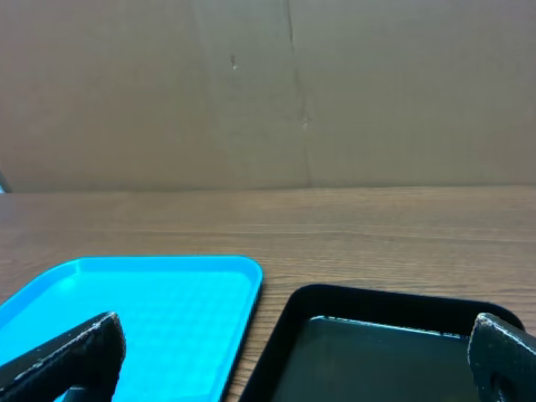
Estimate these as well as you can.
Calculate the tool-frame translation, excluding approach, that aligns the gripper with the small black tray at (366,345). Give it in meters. right by 0.062 m, down by 0.176 m
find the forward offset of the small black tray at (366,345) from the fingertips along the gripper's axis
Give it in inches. about 6.4 in
